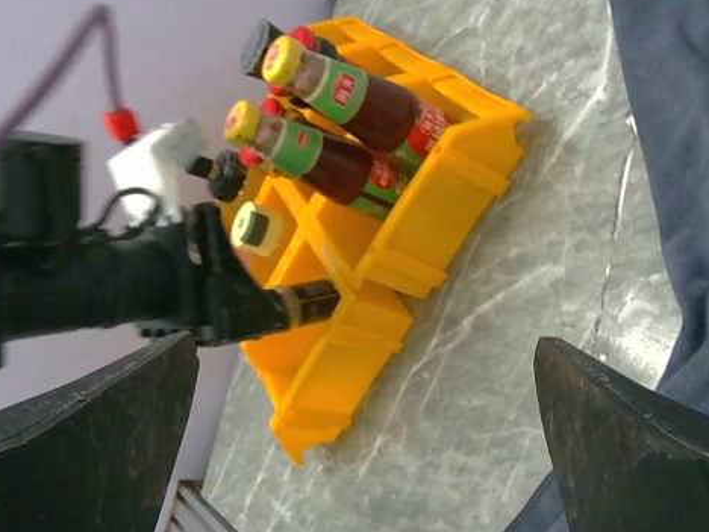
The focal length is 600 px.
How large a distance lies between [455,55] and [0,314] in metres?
0.44

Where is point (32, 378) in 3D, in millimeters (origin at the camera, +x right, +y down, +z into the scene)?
(-370, 129, 697)

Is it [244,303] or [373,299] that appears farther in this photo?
[373,299]

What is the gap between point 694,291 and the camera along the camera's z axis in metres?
0.30

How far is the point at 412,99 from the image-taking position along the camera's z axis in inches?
17.29

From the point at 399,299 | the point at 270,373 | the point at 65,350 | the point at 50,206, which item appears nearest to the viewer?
the point at 50,206

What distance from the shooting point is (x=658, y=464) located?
3.09 inches

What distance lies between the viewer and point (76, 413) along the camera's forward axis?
9.7cm

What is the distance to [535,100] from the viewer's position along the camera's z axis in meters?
0.47

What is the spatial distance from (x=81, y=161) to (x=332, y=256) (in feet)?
0.69

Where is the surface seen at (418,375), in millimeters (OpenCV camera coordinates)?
(53, 89, 484)

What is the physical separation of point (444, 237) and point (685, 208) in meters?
0.18

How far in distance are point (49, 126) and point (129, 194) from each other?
0.35 metres

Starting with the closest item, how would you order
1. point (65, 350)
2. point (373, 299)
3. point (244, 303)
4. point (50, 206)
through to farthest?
point (50, 206)
point (244, 303)
point (373, 299)
point (65, 350)

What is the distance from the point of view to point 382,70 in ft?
1.92

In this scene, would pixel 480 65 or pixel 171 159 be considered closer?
pixel 171 159

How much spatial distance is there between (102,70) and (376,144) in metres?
0.45

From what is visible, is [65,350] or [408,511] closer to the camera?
[408,511]

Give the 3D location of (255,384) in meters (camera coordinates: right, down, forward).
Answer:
(-0.117, 0.140, 0.709)

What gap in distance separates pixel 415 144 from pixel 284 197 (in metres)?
0.20

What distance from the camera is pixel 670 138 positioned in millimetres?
344

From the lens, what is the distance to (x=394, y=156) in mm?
462

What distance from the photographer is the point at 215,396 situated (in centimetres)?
80.3
